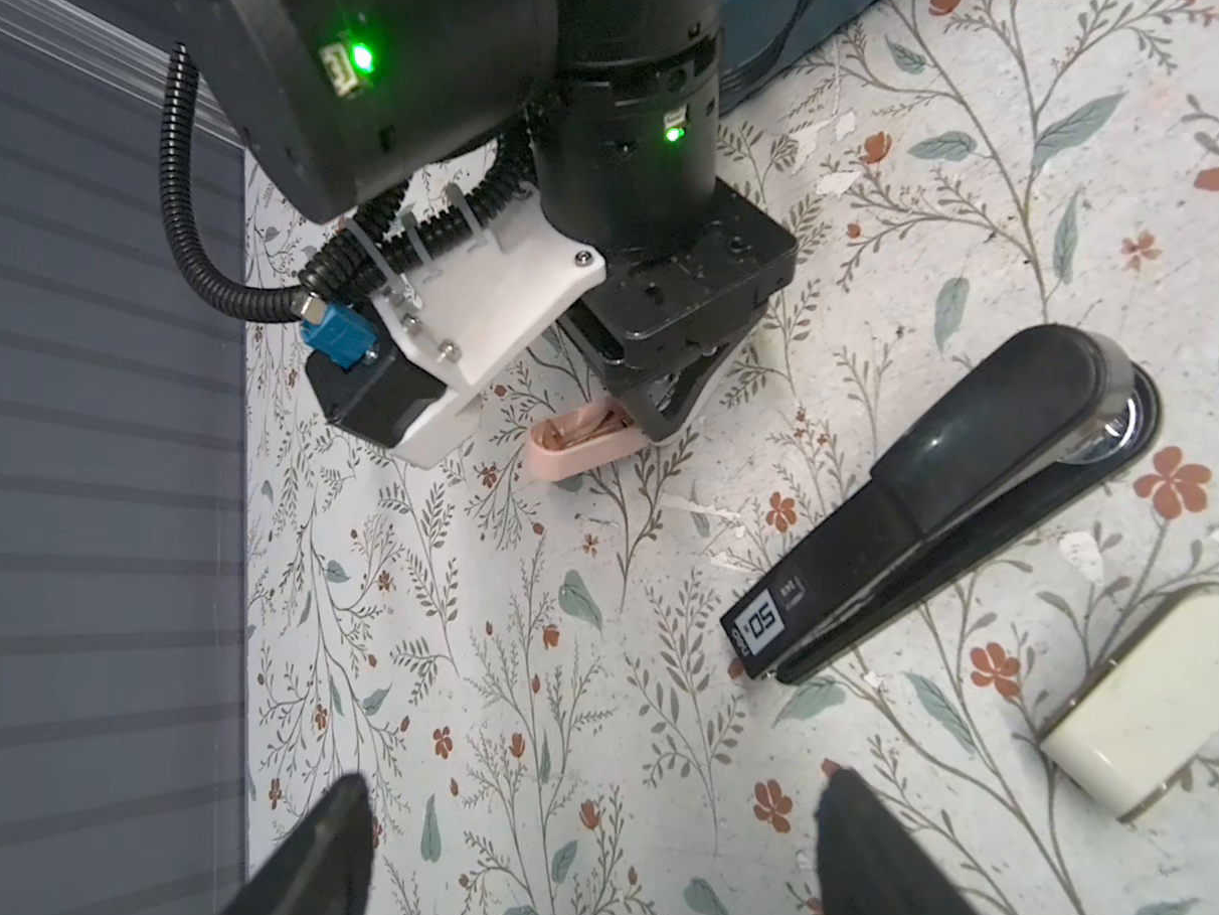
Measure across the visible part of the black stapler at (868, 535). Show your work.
True size ~ 14.3 cm
Endpoints: (726, 631), (1130, 360)
Size in pixels = sqrt((1130 - 726)**2 + (631 - 360)**2) = 486 px
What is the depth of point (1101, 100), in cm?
22.8
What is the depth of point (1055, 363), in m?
0.172
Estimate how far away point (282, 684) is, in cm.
50.7
